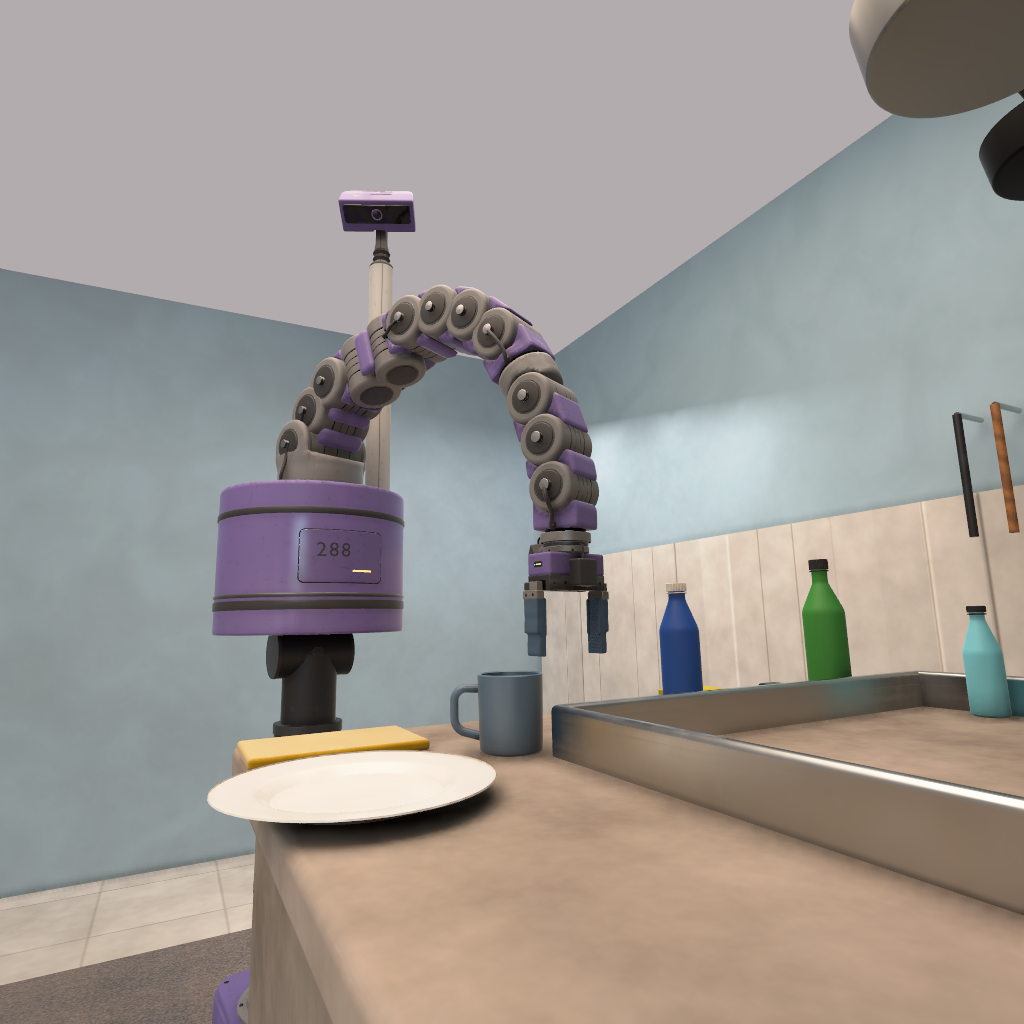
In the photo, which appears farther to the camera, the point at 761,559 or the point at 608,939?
the point at 761,559

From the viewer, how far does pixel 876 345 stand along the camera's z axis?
2.056 m

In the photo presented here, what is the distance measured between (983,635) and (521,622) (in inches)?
113.39

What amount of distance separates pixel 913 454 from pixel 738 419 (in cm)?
72.0

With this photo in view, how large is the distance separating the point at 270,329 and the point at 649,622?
7.985 ft

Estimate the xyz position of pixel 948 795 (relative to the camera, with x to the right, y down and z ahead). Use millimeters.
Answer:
(262, 170, 381)

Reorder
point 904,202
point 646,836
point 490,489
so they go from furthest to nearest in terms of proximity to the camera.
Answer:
point 490,489
point 904,202
point 646,836

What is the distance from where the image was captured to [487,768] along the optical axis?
0.636m

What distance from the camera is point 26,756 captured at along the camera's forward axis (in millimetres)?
2593

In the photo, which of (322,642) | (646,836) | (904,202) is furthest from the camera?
(904,202)

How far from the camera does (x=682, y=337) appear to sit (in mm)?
2869

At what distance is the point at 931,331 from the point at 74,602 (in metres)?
3.398

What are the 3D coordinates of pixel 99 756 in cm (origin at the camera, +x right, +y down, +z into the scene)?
(-175.9, 104.3, 270.6)

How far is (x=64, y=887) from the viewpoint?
8.467ft

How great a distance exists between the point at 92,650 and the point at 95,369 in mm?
1274

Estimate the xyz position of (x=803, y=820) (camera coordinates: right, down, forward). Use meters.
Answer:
(0.214, 0.226, 0.465)

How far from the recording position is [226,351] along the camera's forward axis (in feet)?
10.536

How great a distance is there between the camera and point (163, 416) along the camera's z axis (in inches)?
119.25

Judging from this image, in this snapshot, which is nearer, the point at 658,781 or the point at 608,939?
the point at 608,939

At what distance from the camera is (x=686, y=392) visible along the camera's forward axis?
9.268 feet

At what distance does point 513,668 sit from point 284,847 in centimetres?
326.0

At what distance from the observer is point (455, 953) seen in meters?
0.318

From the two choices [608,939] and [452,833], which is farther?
[452,833]
